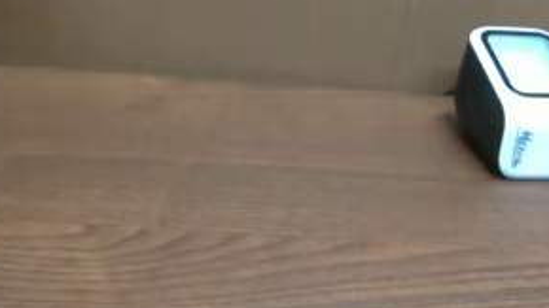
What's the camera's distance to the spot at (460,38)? approx. 61.4 cm
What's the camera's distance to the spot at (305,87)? approx. 60.9 cm
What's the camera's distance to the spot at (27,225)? approx. 38.1 cm
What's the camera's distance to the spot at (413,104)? approx. 60.0 cm
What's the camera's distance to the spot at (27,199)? approx. 40.5 cm
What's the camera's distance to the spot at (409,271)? approx. 38.2 cm
